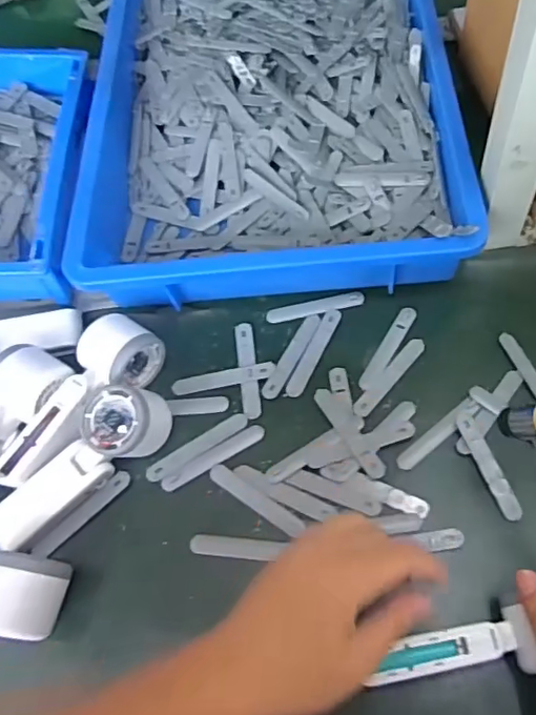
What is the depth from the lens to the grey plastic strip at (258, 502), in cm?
49.5
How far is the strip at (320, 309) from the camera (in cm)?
57.9
